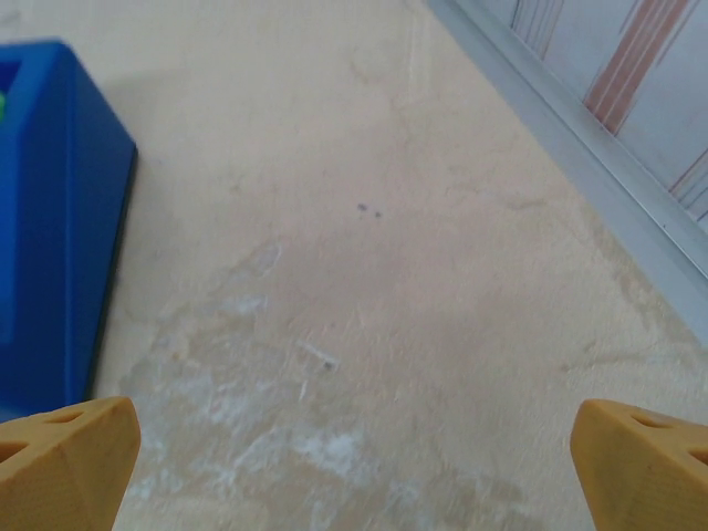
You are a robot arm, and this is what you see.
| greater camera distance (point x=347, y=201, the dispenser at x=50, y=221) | point x=347, y=201 |
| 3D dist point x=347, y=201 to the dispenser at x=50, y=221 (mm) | 125 |
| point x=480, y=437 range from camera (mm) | 160 |
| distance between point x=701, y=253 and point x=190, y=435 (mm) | 259 |
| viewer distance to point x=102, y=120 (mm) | 202 |
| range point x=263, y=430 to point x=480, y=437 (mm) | 81 |
